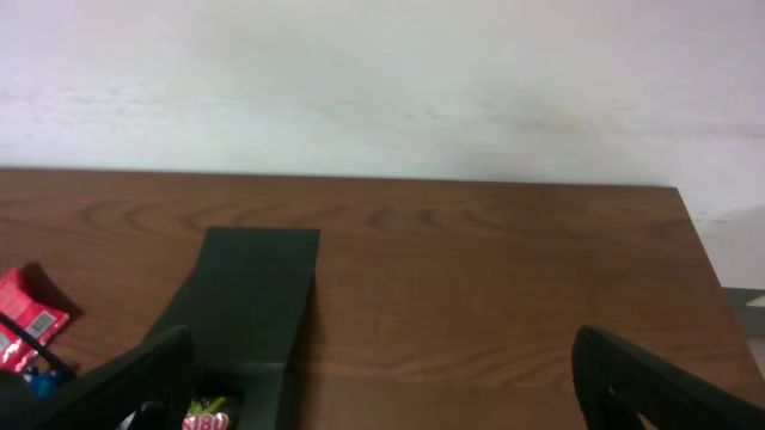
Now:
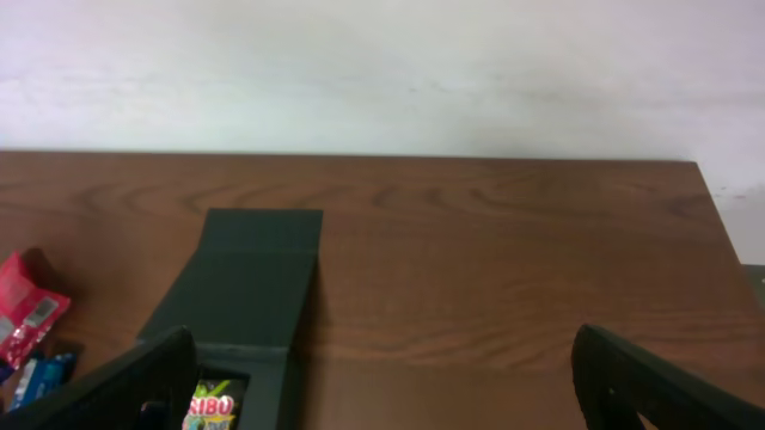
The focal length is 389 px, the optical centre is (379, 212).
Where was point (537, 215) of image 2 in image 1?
[527, 237]
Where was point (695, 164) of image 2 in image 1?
[675, 189]
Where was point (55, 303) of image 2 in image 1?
[53, 318]
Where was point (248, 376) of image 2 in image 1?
[244, 392]
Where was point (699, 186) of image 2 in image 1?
[680, 211]
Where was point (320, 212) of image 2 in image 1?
[318, 231]
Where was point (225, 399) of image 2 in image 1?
[220, 416]
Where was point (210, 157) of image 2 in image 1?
[211, 176]
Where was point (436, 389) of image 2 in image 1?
[430, 407]
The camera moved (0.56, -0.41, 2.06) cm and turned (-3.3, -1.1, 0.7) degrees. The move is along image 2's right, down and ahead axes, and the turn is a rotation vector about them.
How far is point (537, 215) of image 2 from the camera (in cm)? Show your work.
Match in image 1: (527, 237)
Lens distortion: small
With the camera's turn undone = (527, 237) rotated by (3.3, 1.1, -0.7) degrees = (535, 213)
Disparity in x = 535 - 537 = -2 px, too small to triangulate
Estimated depth ~ 63.5 cm
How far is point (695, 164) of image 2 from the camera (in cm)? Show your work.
Match in image 1: (675, 189)
Lens distortion: small
With the camera's turn undone = (675, 189) rotated by (3.3, 1.1, -0.7) degrees = (688, 162)
Disparity in x = 688 - 695 = -7 px, too small to triangulate
Estimated depth ~ 67.2 cm
